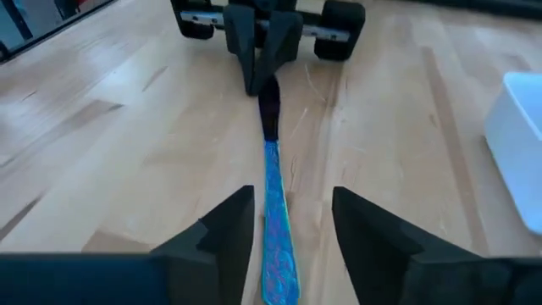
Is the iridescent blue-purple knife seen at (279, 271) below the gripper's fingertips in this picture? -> yes
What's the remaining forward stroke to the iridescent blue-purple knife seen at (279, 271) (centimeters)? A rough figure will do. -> 2 cm
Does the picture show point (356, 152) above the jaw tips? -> yes
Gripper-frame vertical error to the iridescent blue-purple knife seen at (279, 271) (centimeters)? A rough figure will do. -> down by 5 cm
